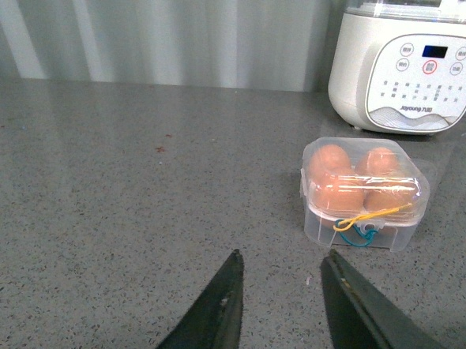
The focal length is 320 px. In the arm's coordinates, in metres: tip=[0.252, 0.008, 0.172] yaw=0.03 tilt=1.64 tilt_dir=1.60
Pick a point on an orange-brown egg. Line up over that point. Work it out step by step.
Orange-brown egg: at (340, 193)
Going straight down, the gripper lands: below the image
Error right in the image ≈ 0.062 m
Error up in the image ≈ 0.140 m
Image right, in the arm's axes = (cos(yaw), sin(yaw)) = (cos(0.03), sin(0.03)) = (1.000, 0.030)
Image up, in the arm's axes = (-sin(yaw), cos(yaw)) = (-0.030, 1.000)
Move = error right × image right + error up × image up = 0.062 × (1.000, 0.030) + 0.140 × (-0.030, 1.000) = (0.058, 0.142) m
Goal = tip + move = (0.252, 0.008) + (0.058, 0.142) = (0.310, 0.150) m
Length of the move = √(0.058² + 0.142²) = 0.153 m
Lined up to begin with (within 0.02 m)? 0.153 ≥ 0.02, so no
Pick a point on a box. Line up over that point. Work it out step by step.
Box: at (364, 191)
Going straight down, the gripper lands: below the image
Error right in the image ≈ 0.082 m
Error up in the image ≈ 0.144 m
Image right, in the arm's axes = (cos(yaw), sin(yaw)) = (cos(0.03), sin(0.03)) = (1.000, 0.030)
Image up, in the arm's axes = (-sin(yaw), cos(yaw)) = (-0.030, 1.000)
Move = error right × image right + error up × image up = 0.082 × (1.000, 0.030) + 0.144 × (-0.030, 1.000) = (0.078, 0.146) m
Goal = tip + move = (0.252, 0.008) + (0.078, 0.146) = (0.330, 0.154) m
Length of the move = √(0.078² + 0.146²) = 0.166 m
Lined up to begin with (within 0.02 m)? 0.166 ≥ 0.02, so no
